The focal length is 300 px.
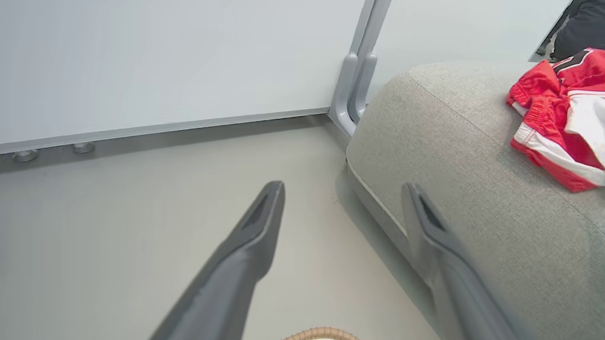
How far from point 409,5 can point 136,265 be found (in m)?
0.801

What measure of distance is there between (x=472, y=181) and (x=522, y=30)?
1.047m

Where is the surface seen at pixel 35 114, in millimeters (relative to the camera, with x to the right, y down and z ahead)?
(-429, -90, 500)

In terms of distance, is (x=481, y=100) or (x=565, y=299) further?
(x=481, y=100)

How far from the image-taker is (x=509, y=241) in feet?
1.137

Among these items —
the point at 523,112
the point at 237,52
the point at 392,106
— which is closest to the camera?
the point at 523,112

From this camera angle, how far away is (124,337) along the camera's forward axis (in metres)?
0.416

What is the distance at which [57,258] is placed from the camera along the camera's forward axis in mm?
471

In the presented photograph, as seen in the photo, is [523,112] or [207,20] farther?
[207,20]

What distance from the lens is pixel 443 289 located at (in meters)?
0.071

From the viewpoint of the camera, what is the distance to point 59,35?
444mm

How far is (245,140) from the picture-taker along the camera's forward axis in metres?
0.750

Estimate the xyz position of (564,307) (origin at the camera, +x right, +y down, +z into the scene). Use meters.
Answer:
(0.309, 0.164, 0.303)

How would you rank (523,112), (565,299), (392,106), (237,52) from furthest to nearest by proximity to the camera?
1. (237,52)
2. (392,106)
3. (523,112)
4. (565,299)

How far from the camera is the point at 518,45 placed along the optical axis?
109.0 cm

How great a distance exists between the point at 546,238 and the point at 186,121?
0.651m

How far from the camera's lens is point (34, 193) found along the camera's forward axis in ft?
1.767

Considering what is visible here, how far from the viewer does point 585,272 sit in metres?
0.289

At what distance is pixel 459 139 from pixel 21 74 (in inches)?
25.37

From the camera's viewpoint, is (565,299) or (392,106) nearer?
(565,299)

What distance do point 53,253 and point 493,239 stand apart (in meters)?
0.649

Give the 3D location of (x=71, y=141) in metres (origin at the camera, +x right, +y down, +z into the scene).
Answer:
(-0.414, -0.052, 0.561)

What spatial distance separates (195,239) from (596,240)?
0.579 metres
